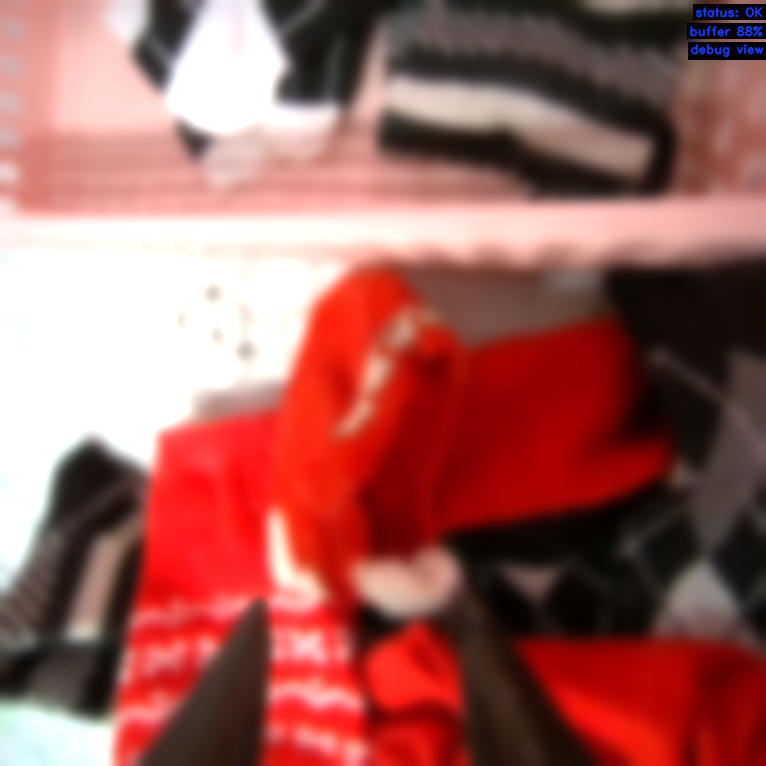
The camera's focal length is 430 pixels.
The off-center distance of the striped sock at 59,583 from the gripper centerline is 11.4 cm left.
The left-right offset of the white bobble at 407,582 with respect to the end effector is 0.9 cm right.
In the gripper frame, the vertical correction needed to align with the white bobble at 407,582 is 1.3 cm up.
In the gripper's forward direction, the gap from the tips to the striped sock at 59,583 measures 4.8 cm.
